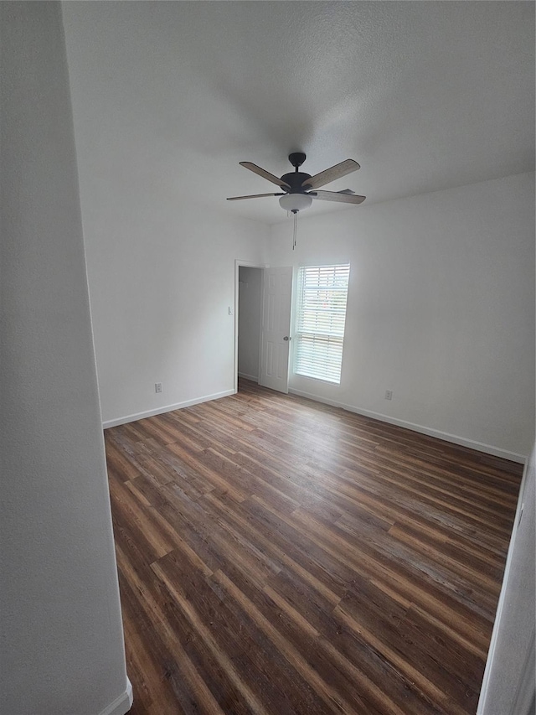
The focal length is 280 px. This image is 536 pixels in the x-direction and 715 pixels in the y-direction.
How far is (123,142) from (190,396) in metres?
2.99

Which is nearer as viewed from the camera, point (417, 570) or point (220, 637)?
point (220, 637)

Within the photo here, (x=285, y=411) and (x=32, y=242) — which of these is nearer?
(x=32, y=242)

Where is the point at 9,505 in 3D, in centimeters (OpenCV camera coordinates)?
(-67, 38, 74)

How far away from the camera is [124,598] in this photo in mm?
1496

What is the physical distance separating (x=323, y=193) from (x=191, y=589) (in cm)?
286

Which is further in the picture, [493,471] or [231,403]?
[231,403]

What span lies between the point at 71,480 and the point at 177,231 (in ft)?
11.5

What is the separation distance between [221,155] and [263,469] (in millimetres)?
2805

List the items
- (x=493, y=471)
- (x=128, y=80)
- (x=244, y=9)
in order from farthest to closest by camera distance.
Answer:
(x=493, y=471) > (x=128, y=80) > (x=244, y=9)

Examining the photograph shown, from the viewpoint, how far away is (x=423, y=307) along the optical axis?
3328 millimetres

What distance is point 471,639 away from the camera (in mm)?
1370

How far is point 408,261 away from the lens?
3.38m

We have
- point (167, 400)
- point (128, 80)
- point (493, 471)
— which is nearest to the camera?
point (128, 80)

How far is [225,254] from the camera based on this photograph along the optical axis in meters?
4.23

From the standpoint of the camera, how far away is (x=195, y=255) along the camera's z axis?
3.89 m

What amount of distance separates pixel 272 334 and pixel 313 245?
1567 mm

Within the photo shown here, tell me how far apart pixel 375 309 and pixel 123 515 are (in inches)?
136

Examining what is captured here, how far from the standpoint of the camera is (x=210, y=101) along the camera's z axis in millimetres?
1785

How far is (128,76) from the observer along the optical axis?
162cm

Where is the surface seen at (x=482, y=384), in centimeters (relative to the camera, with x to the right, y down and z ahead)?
(227, 28, 301)

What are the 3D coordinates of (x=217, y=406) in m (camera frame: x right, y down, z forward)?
(-0.75, 0.73, 4.19)

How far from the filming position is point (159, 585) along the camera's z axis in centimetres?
157
